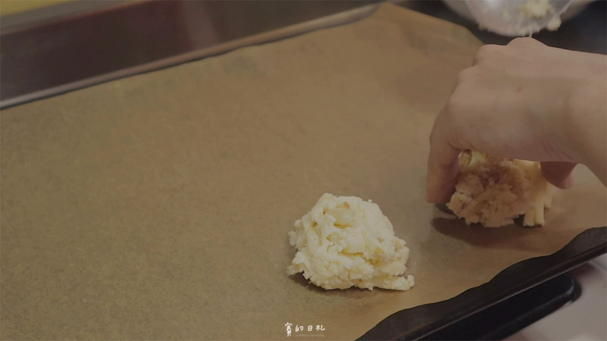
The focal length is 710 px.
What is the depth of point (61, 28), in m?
0.563
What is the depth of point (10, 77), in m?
0.552
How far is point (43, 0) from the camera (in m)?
0.568
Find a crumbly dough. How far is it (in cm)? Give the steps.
Location: (349, 247)
Endpoints: (295, 227), (412, 276)
Size in the image = sqrt((412 - 295)^2 + (276 - 227)^2) = 127 px
Physical size ≈ 7.5 cm
Depth = focal length * physical size / size in the image = 710 * 7.5 / 127 = 41.9 cm
